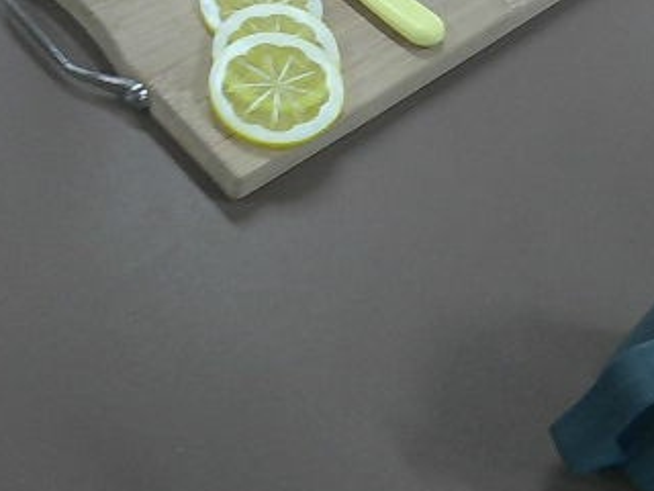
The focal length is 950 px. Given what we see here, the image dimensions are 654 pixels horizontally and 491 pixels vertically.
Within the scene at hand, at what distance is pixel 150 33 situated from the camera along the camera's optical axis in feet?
1.372

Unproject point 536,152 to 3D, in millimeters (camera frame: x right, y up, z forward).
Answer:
(98, 44, 445)

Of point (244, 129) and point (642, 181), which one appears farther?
point (642, 181)

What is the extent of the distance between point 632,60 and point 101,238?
0.945 ft

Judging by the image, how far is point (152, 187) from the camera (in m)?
0.396

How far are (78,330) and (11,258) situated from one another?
0.133ft

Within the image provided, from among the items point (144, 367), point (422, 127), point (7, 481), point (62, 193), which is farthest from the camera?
point (422, 127)

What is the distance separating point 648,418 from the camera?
32.8 cm

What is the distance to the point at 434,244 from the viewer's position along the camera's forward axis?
40.5 centimetres

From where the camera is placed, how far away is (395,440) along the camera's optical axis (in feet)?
1.163

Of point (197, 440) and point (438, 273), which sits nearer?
point (197, 440)

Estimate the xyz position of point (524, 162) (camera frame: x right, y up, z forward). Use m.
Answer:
(0.091, 0.038, 0.439)

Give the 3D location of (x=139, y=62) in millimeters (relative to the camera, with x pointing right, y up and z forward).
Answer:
(-80, 79, 408)

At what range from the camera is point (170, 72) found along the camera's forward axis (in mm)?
409

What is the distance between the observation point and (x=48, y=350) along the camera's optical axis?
349mm

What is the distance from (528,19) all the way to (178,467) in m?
0.293

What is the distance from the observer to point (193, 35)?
422 millimetres

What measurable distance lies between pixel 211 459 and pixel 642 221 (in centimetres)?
22.5

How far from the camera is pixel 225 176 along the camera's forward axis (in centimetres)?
39.2

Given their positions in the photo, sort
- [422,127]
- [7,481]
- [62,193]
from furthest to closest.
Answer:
[422,127] > [62,193] > [7,481]

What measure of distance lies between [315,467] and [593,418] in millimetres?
99

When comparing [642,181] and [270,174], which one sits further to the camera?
[642,181]

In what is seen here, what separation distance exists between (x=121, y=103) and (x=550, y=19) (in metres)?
0.229
